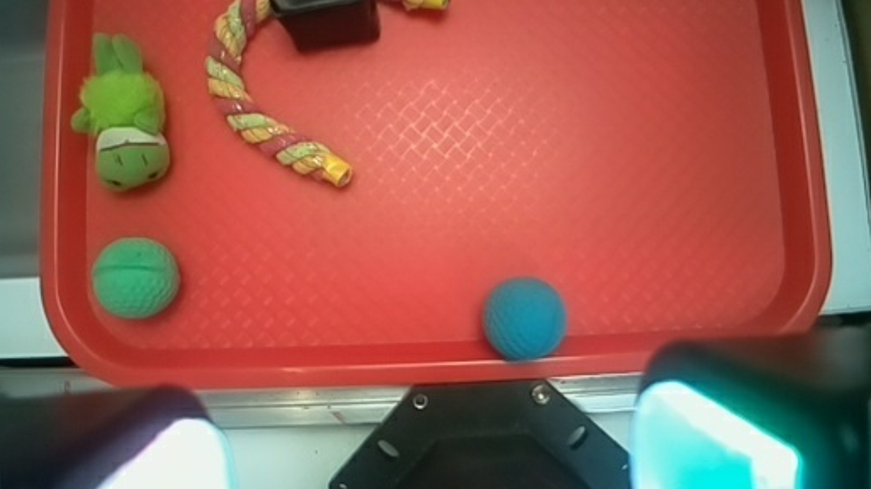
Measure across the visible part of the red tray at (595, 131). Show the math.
True size ≈ 40.4 cm
Edges: (46, 117), (811, 91)
Apparent size = √((811 - 46)² + (117 - 91)²) = 765 px
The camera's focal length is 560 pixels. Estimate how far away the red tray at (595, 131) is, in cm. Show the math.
Distance from the camera = focal length × true size / apparent size = 560 × 40.4 / 765 = 29.6 cm
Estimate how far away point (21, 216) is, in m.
0.29
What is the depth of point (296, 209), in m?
0.29
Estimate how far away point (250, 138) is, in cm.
29.2
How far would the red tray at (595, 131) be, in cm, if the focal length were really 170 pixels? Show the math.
Distance from the camera = focal length × true size / apparent size = 170 × 40.4 / 765 = 9.0 cm
